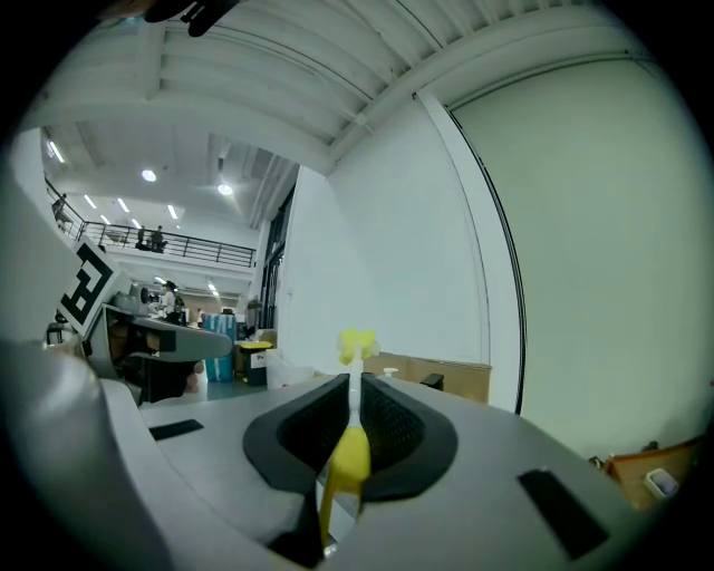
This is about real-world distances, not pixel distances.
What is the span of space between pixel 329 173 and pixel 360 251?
1.262 metres

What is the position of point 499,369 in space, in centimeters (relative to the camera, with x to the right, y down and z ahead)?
(44.6, 25.0, 40.5)

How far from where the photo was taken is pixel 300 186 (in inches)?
102.82

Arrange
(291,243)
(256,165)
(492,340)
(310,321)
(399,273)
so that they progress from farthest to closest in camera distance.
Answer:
(256,165)
(291,243)
(310,321)
(399,273)
(492,340)

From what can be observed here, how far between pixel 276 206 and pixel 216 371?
17.503ft

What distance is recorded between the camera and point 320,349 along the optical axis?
49.73 inches

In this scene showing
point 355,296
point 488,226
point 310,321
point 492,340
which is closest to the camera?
point 492,340

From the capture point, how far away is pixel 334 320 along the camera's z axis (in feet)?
3.889

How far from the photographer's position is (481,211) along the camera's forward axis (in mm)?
518

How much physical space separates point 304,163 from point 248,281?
17.733ft

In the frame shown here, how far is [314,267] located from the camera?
1586 mm

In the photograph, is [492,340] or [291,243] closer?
[492,340]

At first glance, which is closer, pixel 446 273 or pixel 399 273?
pixel 446 273

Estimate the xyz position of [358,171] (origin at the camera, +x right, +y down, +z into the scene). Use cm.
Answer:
(1.6, -99.6, 124.0)

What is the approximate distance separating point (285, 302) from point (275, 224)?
4.650m

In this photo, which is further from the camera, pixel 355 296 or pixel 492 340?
pixel 355 296

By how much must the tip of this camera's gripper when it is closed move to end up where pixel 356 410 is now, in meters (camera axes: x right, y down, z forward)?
(0.007, 0.028, -0.008)

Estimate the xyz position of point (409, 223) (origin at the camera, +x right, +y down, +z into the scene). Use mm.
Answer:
(271, -338, 803)

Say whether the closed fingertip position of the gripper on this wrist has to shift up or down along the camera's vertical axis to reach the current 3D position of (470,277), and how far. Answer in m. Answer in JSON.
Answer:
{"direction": "up", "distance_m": 0.100}

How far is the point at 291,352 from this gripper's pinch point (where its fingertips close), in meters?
1.864

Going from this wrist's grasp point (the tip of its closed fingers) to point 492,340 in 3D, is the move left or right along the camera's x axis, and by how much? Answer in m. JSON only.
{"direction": "right", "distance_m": 0.442}

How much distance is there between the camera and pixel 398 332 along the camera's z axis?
761 millimetres

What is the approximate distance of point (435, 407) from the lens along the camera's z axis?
6.1 centimetres

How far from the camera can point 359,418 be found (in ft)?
0.319

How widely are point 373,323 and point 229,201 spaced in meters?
6.526

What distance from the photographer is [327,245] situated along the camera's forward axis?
144.1 centimetres

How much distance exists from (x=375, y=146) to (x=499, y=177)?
3.228ft
